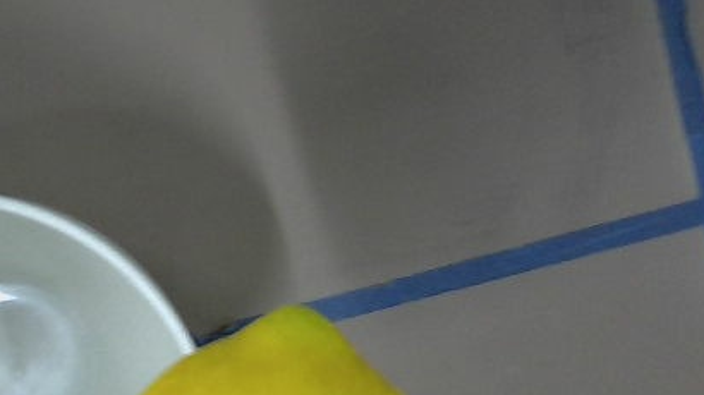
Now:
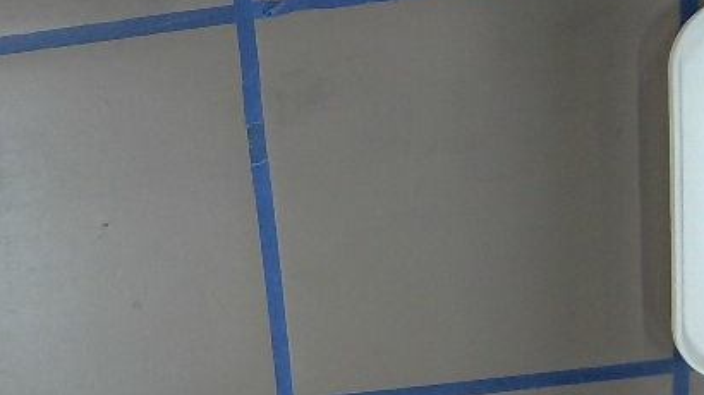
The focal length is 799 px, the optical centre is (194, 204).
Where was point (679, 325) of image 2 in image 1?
out of view
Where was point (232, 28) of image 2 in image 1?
[700, 233]
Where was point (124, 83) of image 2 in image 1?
[536, 336]
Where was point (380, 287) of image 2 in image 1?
out of view
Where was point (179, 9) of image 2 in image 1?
[615, 216]
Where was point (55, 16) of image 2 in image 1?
[423, 253]
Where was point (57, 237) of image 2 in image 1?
out of view
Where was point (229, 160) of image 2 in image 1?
out of view
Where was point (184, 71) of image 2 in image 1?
[629, 305]
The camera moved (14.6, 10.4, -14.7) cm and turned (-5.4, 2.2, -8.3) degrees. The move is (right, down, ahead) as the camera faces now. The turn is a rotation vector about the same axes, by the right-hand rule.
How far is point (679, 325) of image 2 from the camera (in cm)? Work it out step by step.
Same point in image 1: out of view, so can't triangulate
Depth by eye ~ 46.3 cm
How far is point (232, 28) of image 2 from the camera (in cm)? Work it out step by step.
Same point in image 1: (700, 233)
Lens distortion: small
Without the rotation = (700, 233) rotated by (5.4, -2.2, 8.3) degrees = (653, 227)
Parallax in x = 653 - 232 = 421 px
Pixels from centre = 653 - 194 = 459 px
Depth = (focal length * move right - pixels from centre * move ahead) / parallax = (799 * 14.6 - 459 * (-14.7)) / 421 = (11665.4 - (-6747.3)) / 421 = 18412.7 / 421 = 43.7 cm
